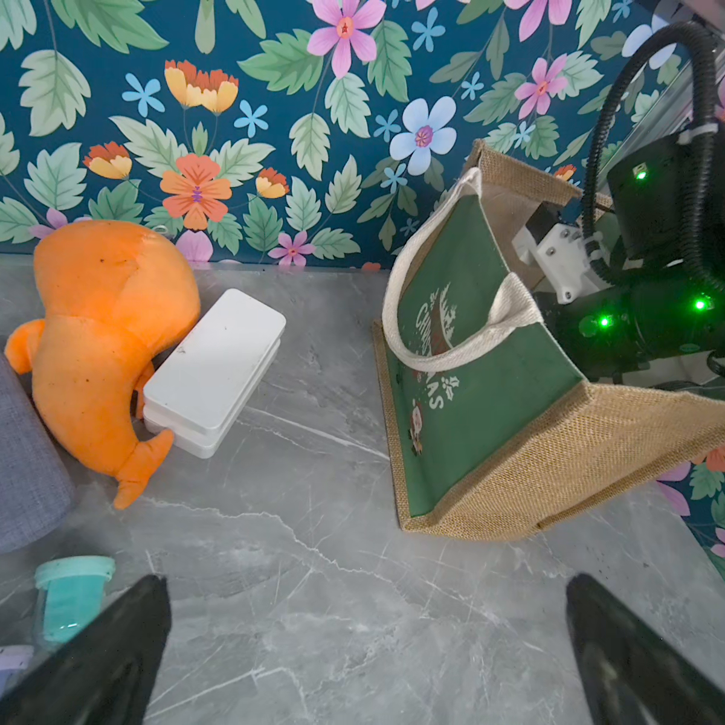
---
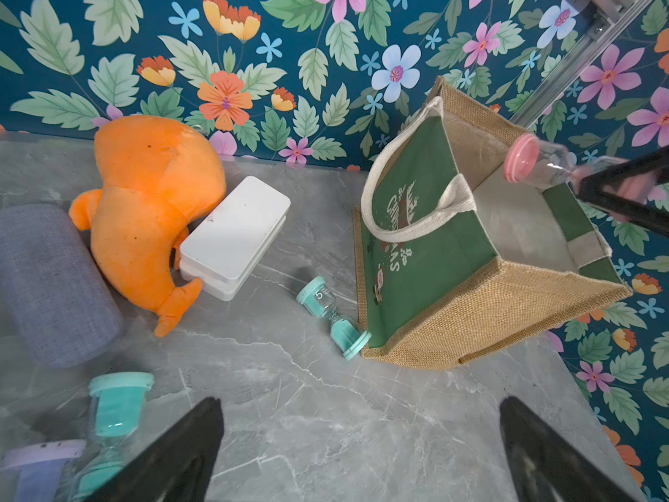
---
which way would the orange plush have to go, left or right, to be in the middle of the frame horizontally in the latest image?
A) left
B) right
B
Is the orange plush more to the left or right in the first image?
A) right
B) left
B
